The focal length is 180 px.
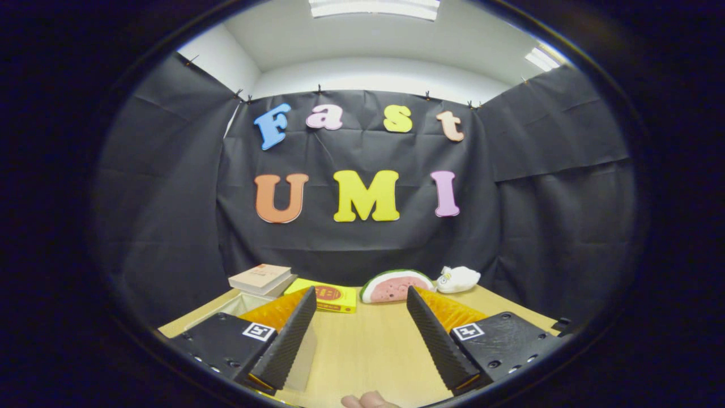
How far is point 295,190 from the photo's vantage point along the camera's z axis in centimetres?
99.8

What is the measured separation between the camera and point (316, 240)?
3.107ft

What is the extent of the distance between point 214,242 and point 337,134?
1115mm

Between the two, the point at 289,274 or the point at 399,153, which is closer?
the point at 289,274

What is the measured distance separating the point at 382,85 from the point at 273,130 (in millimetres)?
907

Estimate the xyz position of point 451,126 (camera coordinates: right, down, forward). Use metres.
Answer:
(0.603, -0.674, 1.099)

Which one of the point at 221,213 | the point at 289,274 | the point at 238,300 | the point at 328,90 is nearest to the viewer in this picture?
the point at 238,300

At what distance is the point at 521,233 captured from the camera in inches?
31.56

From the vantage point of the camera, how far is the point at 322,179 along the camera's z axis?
1.02 metres

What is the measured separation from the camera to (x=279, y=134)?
40.94 inches

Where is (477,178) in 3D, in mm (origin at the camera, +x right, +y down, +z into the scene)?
(720, -214, 1035)

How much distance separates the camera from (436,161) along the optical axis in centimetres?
106.6

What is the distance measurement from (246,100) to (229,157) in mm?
695

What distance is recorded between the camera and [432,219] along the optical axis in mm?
1001

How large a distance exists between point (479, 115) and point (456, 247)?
1.23 meters

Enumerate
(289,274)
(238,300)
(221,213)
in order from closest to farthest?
(238,300) < (289,274) < (221,213)

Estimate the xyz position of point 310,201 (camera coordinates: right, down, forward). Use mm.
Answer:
(-320, -37, 991)

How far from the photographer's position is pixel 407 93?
3.649ft

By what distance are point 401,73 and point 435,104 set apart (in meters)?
0.48

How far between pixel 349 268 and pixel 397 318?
0.48 meters

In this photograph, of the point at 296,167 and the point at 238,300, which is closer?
the point at 238,300

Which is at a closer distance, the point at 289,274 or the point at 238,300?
the point at 238,300

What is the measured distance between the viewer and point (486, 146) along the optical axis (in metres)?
1.06
